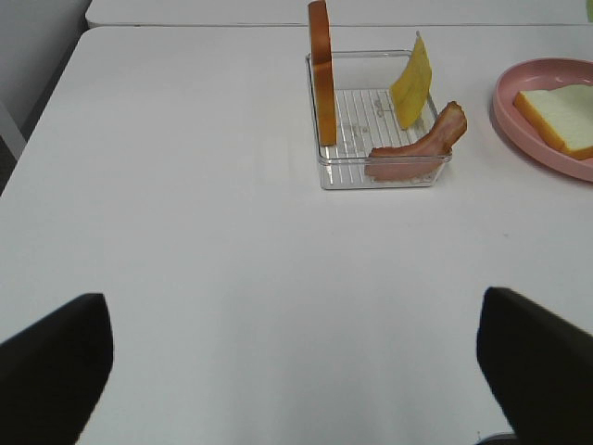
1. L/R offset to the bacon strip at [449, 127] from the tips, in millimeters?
About 157 millimeters to the right, I think.
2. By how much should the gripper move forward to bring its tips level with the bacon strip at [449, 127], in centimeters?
It's 34.4 centimeters.
